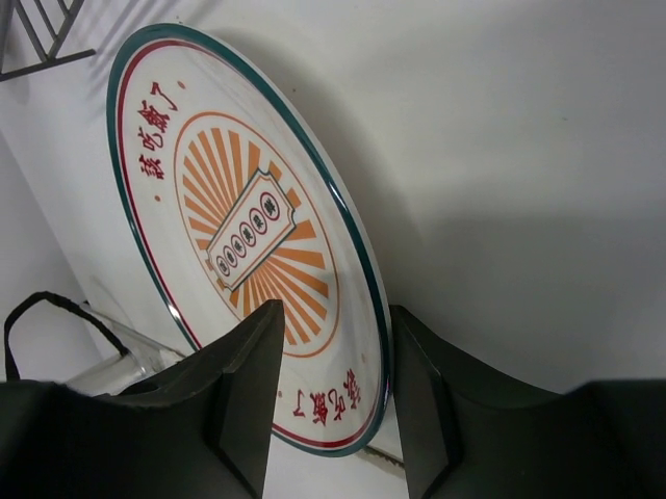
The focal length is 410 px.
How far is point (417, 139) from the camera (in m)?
0.110
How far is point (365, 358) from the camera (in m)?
0.142
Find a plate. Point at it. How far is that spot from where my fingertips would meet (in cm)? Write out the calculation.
Where the fingertips would meet: at (332, 314), depth ~ 14.9 cm
Plate: at (241, 212), depth ~ 16.9 cm
Forward = object depth - fingertip depth = 16.9 - 14.9 = 2.0 cm
Right of the fingertips ~ -3.8 cm
Down from the fingertips ~ -3.9 cm
Straight-line distance = sqrt(forward**2 + right**2 + down**2) = sqrt(2.0**2 + (-3.8)**2 + (-3.9)**2) = 5.8 cm
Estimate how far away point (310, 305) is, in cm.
16.0
